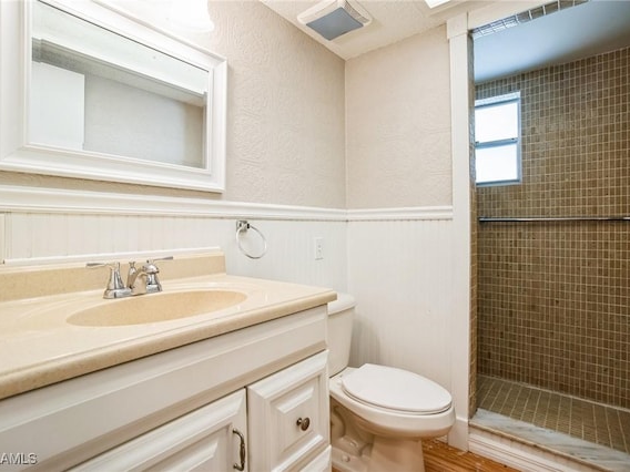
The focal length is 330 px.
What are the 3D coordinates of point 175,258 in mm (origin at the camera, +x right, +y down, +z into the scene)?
(-485, 79, 1145)

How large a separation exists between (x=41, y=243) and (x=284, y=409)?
79cm

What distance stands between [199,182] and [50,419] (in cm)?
92

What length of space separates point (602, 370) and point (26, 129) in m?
2.90

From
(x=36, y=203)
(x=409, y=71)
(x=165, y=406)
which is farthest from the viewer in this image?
(x=409, y=71)

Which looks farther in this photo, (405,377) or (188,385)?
(405,377)

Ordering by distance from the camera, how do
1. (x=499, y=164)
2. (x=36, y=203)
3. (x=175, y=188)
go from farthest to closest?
(x=499, y=164) > (x=175, y=188) > (x=36, y=203)

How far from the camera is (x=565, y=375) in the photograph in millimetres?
2059

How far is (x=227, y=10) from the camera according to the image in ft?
4.47

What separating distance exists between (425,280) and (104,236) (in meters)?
1.44

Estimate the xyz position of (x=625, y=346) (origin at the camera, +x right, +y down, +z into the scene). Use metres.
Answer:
(1.78, 0.63, 1.89)

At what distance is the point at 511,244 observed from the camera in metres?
2.26

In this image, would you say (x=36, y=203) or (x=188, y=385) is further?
(x=36, y=203)

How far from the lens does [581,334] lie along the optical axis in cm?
202

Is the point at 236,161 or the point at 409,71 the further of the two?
the point at 409,71

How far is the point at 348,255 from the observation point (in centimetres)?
203

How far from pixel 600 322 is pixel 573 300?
170 mm

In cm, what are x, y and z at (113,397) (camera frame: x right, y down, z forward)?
(-31, 25, 51)

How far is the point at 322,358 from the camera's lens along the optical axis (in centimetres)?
94

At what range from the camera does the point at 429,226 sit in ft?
5.60

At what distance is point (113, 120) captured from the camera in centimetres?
104

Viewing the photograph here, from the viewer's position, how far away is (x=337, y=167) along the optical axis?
1.97 m

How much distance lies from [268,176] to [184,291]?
715 mm
